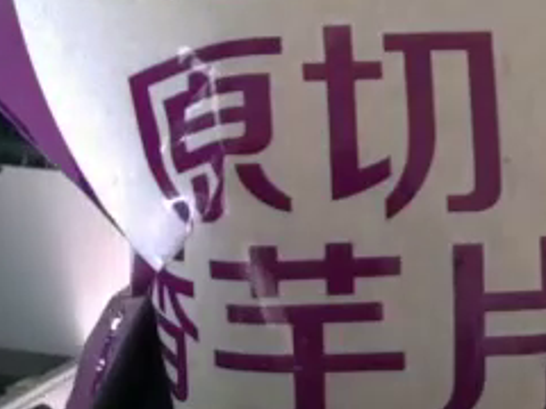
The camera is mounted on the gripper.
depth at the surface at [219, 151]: 2.5 inches
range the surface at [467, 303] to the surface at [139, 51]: 1.4 inches
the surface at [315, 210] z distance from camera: 2.5 inches
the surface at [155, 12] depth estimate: 2.5 inches
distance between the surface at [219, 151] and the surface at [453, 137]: 0.8 inches
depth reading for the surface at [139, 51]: 2.5 inches
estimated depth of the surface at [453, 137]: 2.4 inches
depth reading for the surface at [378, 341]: 2.5 inches
